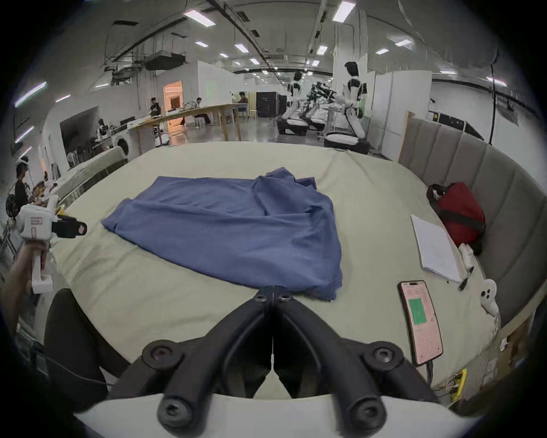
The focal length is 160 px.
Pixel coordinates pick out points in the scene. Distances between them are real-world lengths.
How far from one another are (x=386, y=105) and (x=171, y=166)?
3.525 m

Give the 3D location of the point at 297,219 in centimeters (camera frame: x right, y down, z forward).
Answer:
(5.0, -0.1, 33.2)

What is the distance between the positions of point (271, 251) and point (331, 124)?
13.862ft

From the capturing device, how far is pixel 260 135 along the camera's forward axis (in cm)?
345.5

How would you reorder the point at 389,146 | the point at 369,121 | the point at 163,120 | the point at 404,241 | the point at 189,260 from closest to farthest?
the point at 189,260 → the point at 404,241 → the point at 163,120 → the point at 389,146 → the point at 369,121

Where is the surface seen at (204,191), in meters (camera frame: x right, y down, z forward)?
(-0.211, -0.086, 0.458)

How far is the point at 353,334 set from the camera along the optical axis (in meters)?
0.174

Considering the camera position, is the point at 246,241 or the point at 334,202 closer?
the point at 246,241

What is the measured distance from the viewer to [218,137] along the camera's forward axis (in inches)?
138.80

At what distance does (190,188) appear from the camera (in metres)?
0.475

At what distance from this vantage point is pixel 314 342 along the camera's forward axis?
0.206ft

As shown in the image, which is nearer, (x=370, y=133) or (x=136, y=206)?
(x=136, y=206)

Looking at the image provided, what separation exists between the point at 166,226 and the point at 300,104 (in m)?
3.823

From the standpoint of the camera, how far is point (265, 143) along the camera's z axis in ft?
3.137

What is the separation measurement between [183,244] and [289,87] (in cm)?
384.1

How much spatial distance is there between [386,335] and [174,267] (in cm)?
37.7

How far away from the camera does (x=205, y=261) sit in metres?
0.266

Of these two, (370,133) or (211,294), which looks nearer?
(211,294)

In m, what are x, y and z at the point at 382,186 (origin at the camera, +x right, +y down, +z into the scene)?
(0.424, -0.126, 0.528)

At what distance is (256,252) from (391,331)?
26.7 centimetres

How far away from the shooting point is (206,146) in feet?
3.112

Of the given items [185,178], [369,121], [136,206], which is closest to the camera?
[136,206]

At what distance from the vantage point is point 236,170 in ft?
1.952
